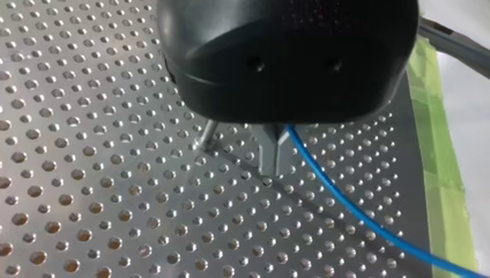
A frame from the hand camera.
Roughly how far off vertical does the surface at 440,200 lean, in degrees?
89
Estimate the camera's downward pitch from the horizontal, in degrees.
53
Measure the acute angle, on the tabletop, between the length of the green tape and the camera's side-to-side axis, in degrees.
80
